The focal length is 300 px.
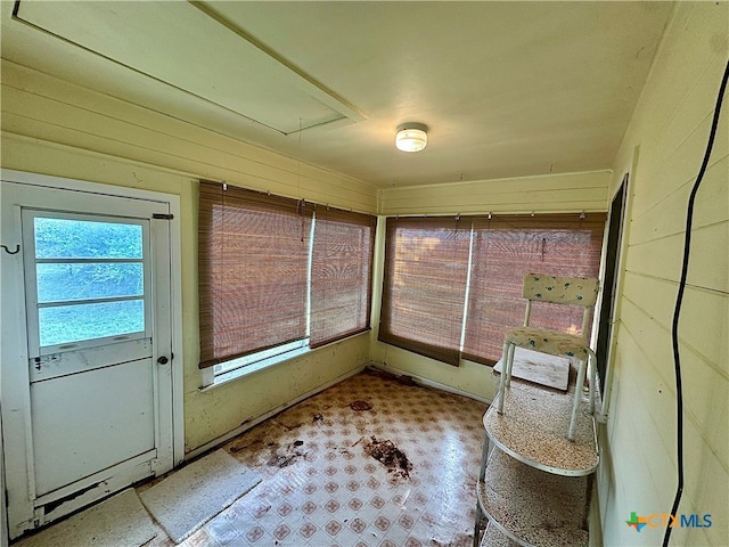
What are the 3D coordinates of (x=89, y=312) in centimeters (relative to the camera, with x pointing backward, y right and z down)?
(-178, -164, 23)

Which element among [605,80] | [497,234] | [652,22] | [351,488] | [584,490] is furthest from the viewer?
[497,234]

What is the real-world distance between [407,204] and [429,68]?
247 cm

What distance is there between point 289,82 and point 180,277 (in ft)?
4.93

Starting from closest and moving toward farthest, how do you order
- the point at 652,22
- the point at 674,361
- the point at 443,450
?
the point at 674,361, the point at 652,22, the point at 443,450

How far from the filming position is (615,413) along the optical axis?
1.37 m

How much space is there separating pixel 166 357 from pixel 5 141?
144 centimetres

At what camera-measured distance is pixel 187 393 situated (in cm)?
225

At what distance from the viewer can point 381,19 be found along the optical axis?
102cm

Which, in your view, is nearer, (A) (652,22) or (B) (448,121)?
(A) (652,22)

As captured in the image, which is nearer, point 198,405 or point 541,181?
point 198,405

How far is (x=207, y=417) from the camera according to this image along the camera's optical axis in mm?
2391

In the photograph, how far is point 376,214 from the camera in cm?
394

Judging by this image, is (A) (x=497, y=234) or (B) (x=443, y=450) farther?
(A) (x=497, y=234)

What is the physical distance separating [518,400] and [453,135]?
5.58 ft

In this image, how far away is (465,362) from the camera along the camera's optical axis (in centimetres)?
343

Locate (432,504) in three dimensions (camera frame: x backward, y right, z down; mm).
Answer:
(-1995, 454, 1544)

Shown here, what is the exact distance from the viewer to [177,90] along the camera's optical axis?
5.25 feet

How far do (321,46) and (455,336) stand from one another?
3.05m

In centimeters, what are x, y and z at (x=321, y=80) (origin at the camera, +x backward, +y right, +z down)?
(-141, -20, -91)

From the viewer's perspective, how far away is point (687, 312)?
0.65m

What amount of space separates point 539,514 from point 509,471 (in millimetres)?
279

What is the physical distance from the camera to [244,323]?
2.52 meters
